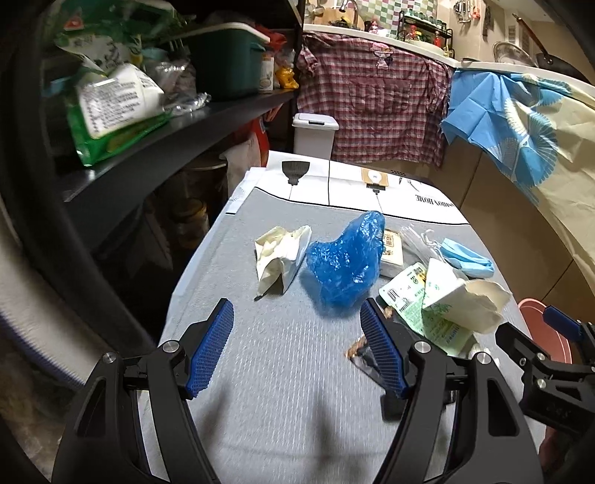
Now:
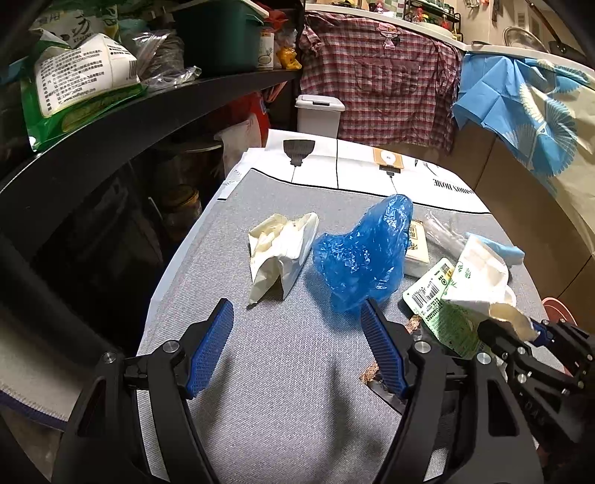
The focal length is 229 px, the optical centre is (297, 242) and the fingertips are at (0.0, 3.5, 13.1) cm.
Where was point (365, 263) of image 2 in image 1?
[346, 263]
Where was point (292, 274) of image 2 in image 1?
[290, 273]
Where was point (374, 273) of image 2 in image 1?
[352, 269]
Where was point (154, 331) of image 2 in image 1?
[178, 318]
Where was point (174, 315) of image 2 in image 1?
[198, 304]
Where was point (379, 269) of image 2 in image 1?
[356, 267]
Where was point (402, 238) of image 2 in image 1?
[374, 243]
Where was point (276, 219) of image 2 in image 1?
[277, 230]
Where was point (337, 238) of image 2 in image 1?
[325, 244]
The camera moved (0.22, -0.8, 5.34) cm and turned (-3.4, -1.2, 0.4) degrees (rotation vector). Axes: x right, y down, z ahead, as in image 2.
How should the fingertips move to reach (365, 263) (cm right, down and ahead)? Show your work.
Match in image 1: (346, 263)
Lens distortion: too large to triangulate
Estimated depth: about 15.1 cm
Right of the camera: about 4.6 cm
Down from the camera: about 1.5 cm
Offset = (right, down, depth) - fingertips = (4.6, 1.5, 15.1) - (0.0, 3.5, 13.1) = (4.6, -2.0, 2.0) cm
Between the fingers? no
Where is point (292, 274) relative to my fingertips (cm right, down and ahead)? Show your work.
Match in image 1: (290, 273)
Lens distortion: small
With the camera's turn undone = (290, 273) rotated by (3.4, 1.2, -0.4) degrees = (295, 259)
Parallax in y = 259 - 274 = -15 px
Pixels from centre = 259 - 242 = 17 px
Depth = (focal length * move down - pixels from centre * move ahead) / parallax = (229 * (-0.8) - 17 * 5.34) / (-15) = (-183.2 - 90.78) / (-15) = -273.98 / (-15) = 18.3 cm
Right of the camera = (x - centre x) * depth / focal length = (292 - 297) * 18.3 / 229 = -0.4 cm
Down from the camera = (y - centre y) * depth / focal length = (274 - 242) * 18.3 / 229 = 2.6 cm
Offset = (right, down, depth) - fingertips = (-0.4, 2.6, 18.3) - (0.0, 3.5, 13.1) = (-0.4, -0.9, 5.2) cm
Between the fingers? no
